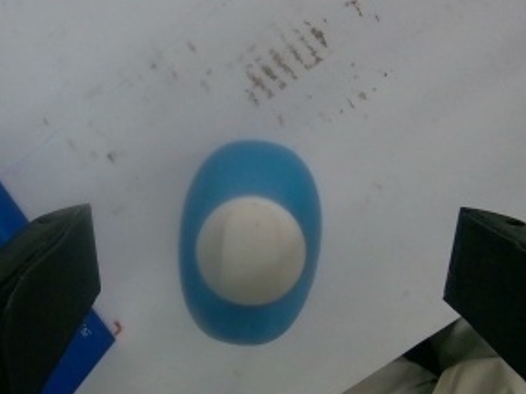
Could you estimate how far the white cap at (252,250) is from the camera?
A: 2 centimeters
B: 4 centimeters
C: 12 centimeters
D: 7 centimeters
C
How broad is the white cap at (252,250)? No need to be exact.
3 centimeters
